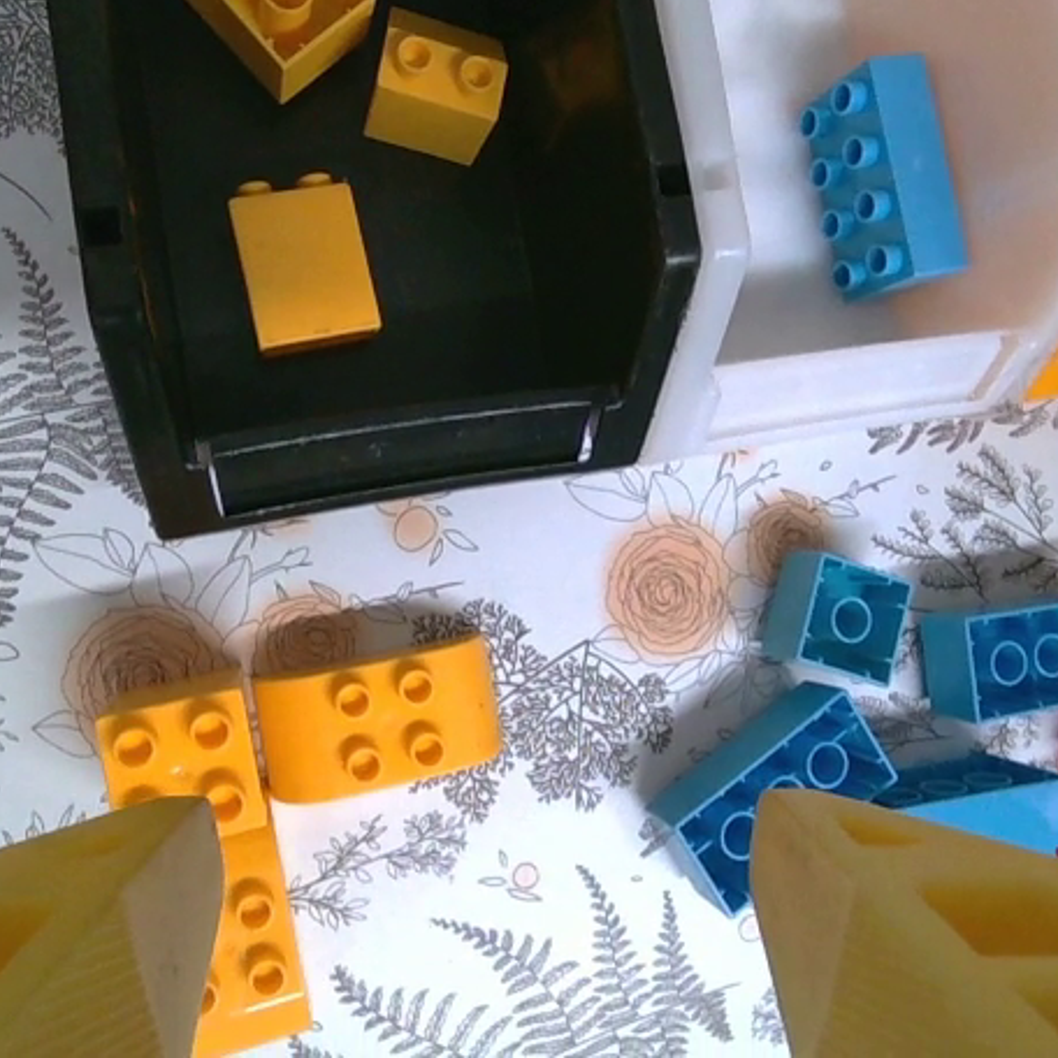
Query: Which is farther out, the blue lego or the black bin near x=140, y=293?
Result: the blue lego
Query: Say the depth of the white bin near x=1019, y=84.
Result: 0.236 metres
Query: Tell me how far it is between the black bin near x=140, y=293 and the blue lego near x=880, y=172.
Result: 0.209 metres
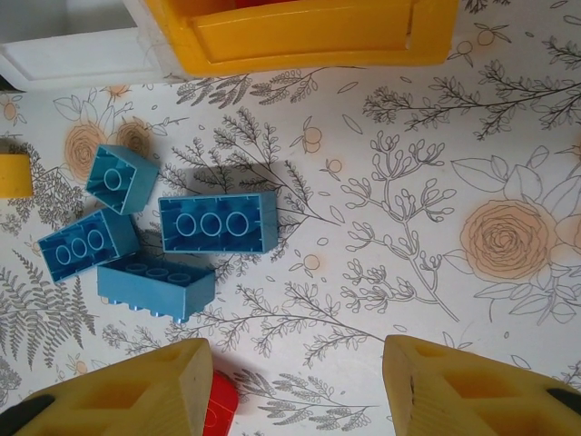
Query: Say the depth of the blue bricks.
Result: 0.198 metres
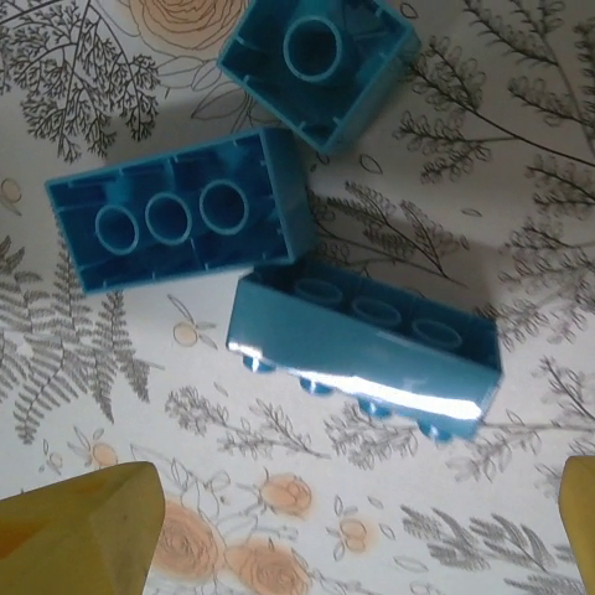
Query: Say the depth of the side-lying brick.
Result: 0.110 metres
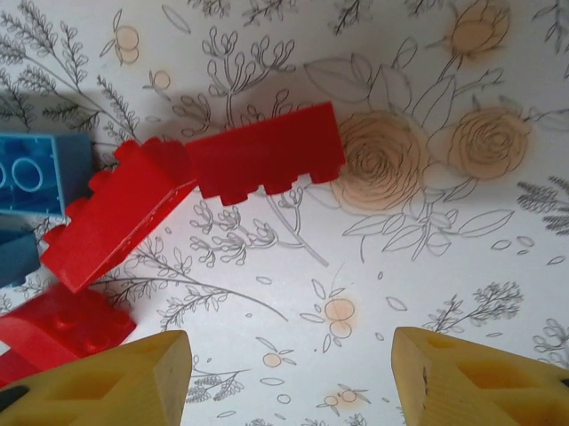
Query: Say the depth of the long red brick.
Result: 0.108 metres
